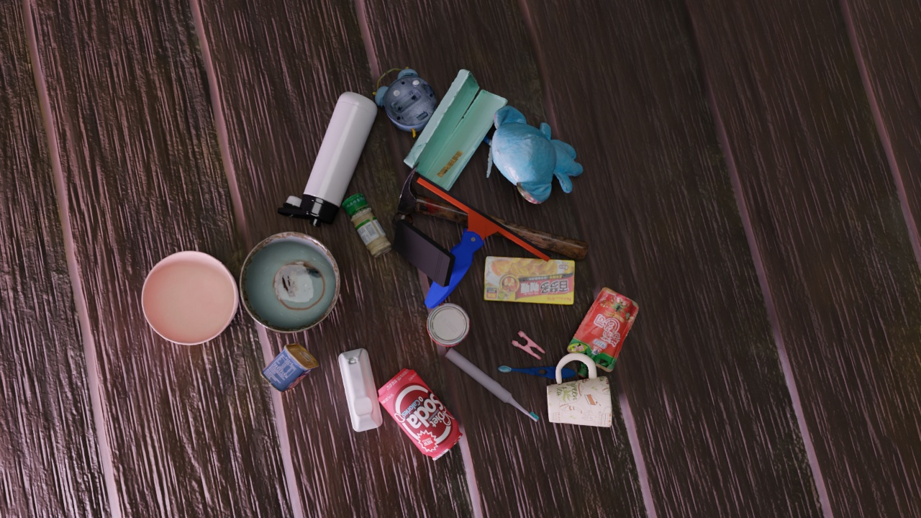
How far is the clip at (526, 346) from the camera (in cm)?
111.4
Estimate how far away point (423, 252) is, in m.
1.065
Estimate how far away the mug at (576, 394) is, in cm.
107.8
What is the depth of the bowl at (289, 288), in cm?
107.7
